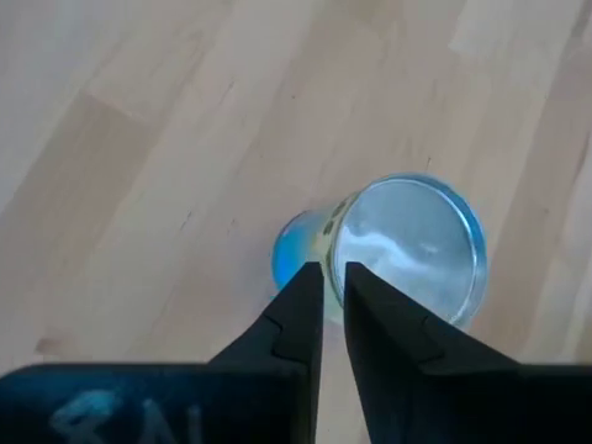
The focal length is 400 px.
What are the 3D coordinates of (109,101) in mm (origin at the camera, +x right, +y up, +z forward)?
(-104, 67, 222)

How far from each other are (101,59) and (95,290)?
0.128m

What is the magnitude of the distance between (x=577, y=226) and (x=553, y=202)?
2.9cm

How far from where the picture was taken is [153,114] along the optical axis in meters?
0.228

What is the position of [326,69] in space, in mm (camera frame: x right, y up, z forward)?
(20, 100, 264)

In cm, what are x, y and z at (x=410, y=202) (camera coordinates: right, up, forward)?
(4.0, 0.7, 14.0)

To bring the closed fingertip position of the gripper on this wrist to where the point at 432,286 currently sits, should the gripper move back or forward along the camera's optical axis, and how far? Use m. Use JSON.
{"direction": "forward", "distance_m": 0.033}

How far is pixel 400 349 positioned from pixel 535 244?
285 millimetres

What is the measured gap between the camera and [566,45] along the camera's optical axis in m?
0.333

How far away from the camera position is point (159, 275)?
0.221 m

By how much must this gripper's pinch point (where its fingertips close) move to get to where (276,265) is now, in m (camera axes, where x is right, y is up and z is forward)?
(-0.020, -0.007, 0.119)

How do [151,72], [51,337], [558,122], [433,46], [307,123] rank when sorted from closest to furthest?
[51,337] → [151,72] → [307,123] → [433,46] → [558,122]

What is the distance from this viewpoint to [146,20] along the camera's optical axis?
233mm

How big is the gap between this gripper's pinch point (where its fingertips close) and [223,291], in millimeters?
133

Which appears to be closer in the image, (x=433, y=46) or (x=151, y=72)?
(x=151, y=72)

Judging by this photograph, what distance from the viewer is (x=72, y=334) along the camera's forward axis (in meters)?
0.205

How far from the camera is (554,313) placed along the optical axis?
0.299m

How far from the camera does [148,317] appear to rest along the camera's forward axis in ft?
0.711

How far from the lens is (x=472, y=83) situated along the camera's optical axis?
0.981 feet

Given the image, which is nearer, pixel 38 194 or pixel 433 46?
pixel 38 194

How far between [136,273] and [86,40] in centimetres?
13.3

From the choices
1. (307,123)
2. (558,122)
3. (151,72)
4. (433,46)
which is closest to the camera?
(151,72)

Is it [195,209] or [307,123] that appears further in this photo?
[307,123]

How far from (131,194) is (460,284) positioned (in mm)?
172

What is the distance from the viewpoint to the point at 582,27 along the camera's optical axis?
34.0 cm

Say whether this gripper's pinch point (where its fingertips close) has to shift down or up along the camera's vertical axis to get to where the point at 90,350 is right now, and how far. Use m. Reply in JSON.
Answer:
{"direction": "down", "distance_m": 0.049}

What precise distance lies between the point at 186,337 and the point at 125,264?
52 millimetres
